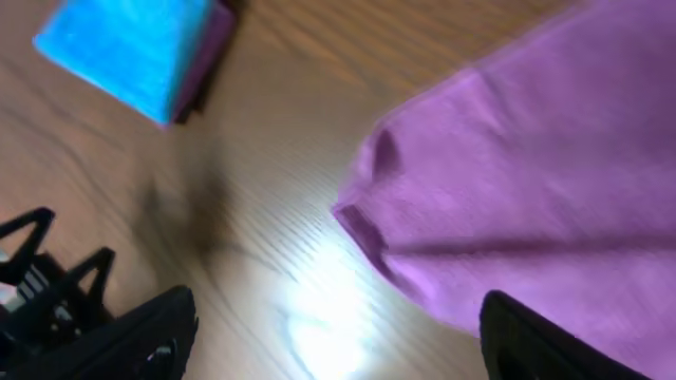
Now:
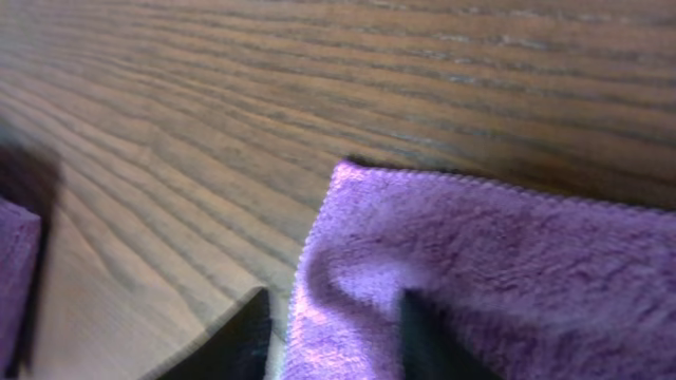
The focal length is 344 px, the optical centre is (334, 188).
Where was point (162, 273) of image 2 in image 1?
[332, 50]
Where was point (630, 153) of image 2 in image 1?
out of view
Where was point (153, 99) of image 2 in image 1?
out of view
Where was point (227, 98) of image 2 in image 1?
out of view
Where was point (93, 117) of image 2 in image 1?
out of view
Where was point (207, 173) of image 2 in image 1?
out of view
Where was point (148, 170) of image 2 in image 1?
out of view
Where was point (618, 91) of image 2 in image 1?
out of view
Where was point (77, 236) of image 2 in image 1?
[263, 30]
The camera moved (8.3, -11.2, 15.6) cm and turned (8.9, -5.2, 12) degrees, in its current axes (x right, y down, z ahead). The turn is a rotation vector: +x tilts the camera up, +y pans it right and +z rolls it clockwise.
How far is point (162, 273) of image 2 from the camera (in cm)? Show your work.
In image 1: (332, 50)
Lens distortion: small
Without the rotation = (332, 50) rotated by (-8.9, 5.2, -12) degrees = (341, 109)
Parallax in x = 341 − 162 = 179 px
Pixels from centre = 341 − 334 = 7 px
Depth = (focal length × move right − pixels from centre × move ahead) / parallax = (344 × 8.3 − 7 × 15.6) / 179 = (2855.2 − 109.2) / 179 = 2746 / 179 = 15.3 cm
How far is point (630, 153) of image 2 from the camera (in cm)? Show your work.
In image 1: out of view, so can't triangulate
Estimated depth ≈ 7.5 cm
